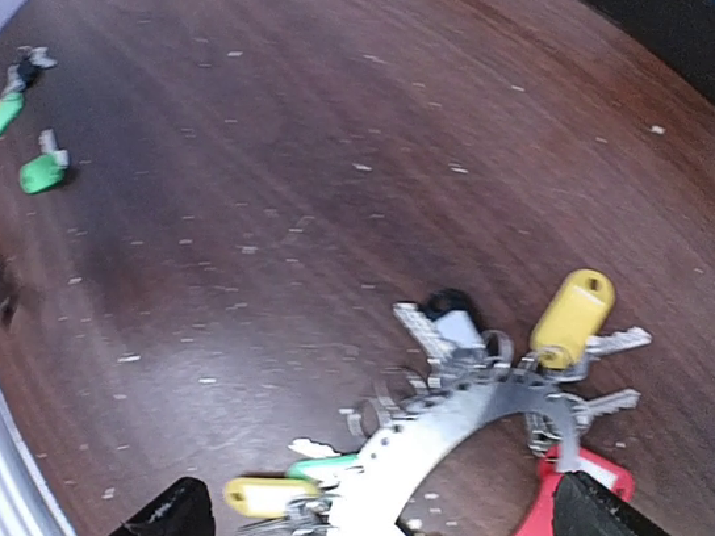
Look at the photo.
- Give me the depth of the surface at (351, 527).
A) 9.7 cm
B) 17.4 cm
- B) 17.4 cm
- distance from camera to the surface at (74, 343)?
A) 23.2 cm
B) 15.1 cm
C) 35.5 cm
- A) 23.2 cm
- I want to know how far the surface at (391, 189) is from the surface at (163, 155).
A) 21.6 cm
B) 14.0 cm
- B) 14.0 cm
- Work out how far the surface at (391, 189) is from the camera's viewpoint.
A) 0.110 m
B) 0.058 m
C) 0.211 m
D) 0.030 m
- C) 0.211 m
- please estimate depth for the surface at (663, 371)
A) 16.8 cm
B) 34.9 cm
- A) 16.8 cm
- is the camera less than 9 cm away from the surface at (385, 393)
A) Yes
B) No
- B) No
